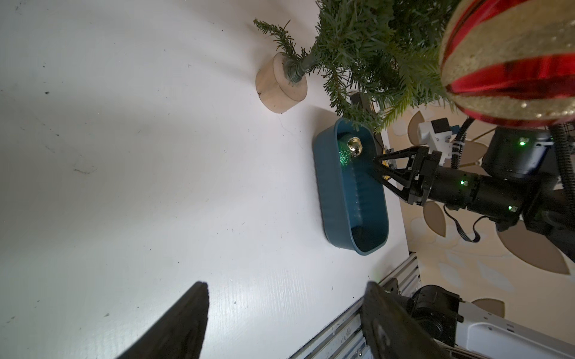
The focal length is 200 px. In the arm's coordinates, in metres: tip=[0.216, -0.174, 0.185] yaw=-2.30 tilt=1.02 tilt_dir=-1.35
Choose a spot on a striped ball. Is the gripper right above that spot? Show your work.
Striped ball: at (508, 45)
Where the gripper would land: (175, 265)
Gap right in the picture ≈ 0.049 m
Gap up in the picture ≈ 0.101 m
Picture right, in the arm's axes = (cos(yaw), sin(yaw)) = (cos(-2.30), sin(-2.30)) = (-0.666, -0.746)
Picture up, in the arm's axes = (-sin(yaw), cos(yaw)) = (0.746, -0.666)
Move = gap right × picture right + gap up × picture up = 0.049 × (-0.666, -0.746) + 0.101 × (0.746, -0.666) = (0.043, -0.104) m
Goal = tip + move = (0.216, -0.174) + (0.043, -0.104) = (0.259, -0.278) m
Length of the move = √(0.043² + (-0.104)²) = 0.113 m
Lined up (within 0.02 m)? 0.113 ≥ 0.02, so no
